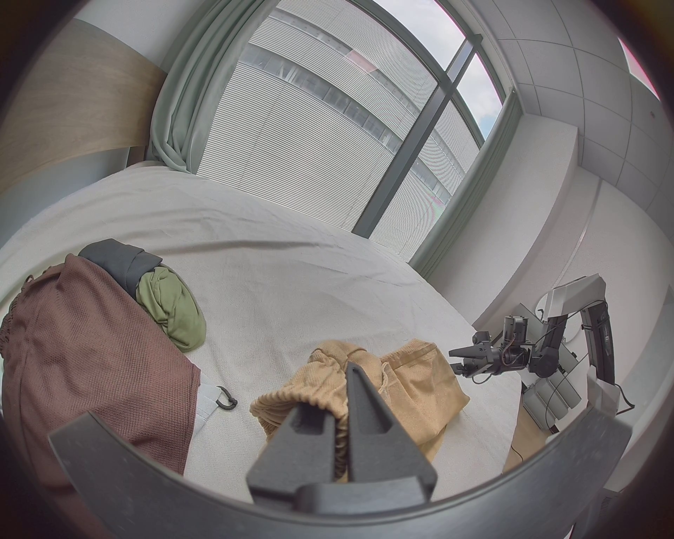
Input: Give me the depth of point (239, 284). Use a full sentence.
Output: The estimated depth of point (239, 284) from the camera is 34.5 cm.
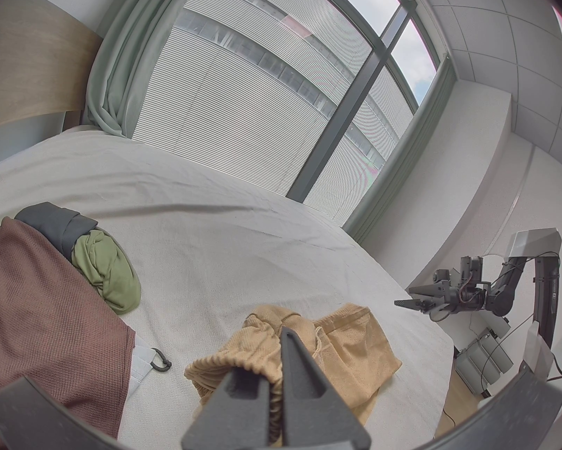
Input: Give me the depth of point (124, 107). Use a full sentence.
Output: The estimated depth of point (124, 107) from the camera is 63.9 cm.
